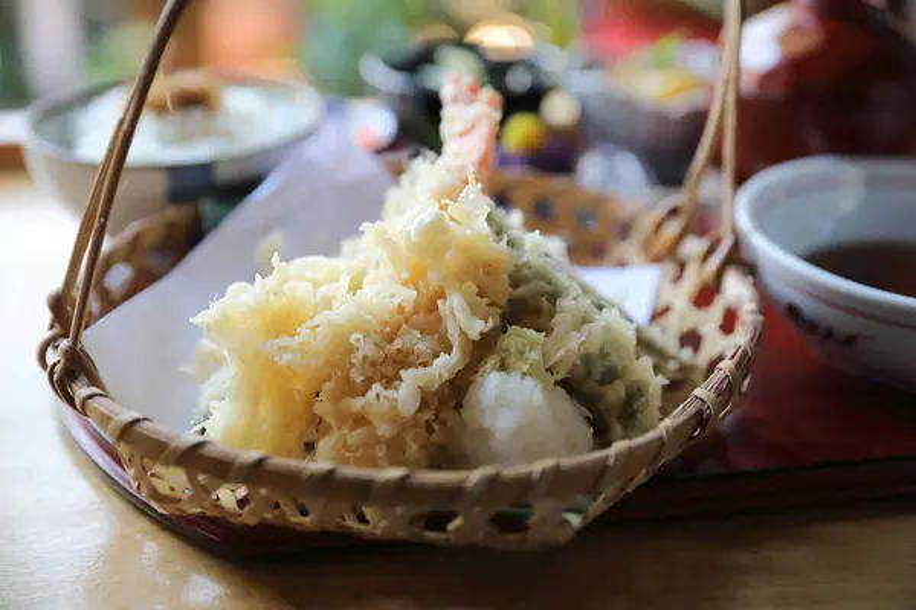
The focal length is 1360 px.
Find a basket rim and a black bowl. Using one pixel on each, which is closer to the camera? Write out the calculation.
Basket rim: at (419, 479), depth ≈ 38.7 cm
Black bowl: at (426, 98), depth ≈ 65.1 cm
Depths: 38.7 < 65.1
Closer: basket rim
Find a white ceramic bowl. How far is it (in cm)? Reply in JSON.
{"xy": [162, 173], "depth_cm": 56.5}
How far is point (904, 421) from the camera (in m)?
0.487
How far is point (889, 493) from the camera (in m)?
0.463
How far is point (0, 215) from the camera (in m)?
0.663
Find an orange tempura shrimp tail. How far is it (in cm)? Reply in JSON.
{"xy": [469, 127], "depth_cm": 47.5}
